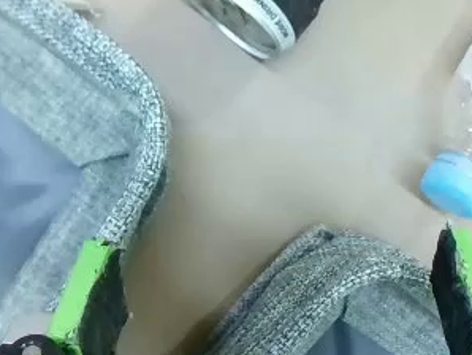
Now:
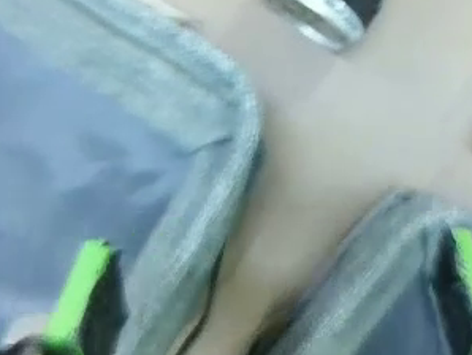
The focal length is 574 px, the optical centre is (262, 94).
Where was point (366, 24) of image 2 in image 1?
[299, 31]
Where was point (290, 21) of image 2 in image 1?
[210, 20]
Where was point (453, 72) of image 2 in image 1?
[391, 94]
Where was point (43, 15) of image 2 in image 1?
out of view
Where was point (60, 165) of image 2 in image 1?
out of view
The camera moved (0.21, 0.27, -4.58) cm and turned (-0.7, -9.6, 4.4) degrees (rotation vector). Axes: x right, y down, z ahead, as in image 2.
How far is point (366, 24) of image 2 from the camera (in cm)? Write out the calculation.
Match in image 1: (299, 31)
Lens distortion: small
With the camera's turn undone = (299, 31) rotated by (0.7, 9.6, -4.4) degrees = (392, 16)
Disparity in x = 392 - 366 = 26 px
Pixels from centre = 392 - 262 = 130 px
Depth = (focal length · move right - pixels from centre · move ahead) / disparity = (574 · 0.21 - 130 · (-4.58)) / 26 = (120.54 - (-595.4)) / 26 = 715.94 / 26 = 27.5 cm
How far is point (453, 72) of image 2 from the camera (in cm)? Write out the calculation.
Match in image 1: (391, 94)
Lens distortion: too large to triangulate
Depth by eye ≈ 31.0 cm
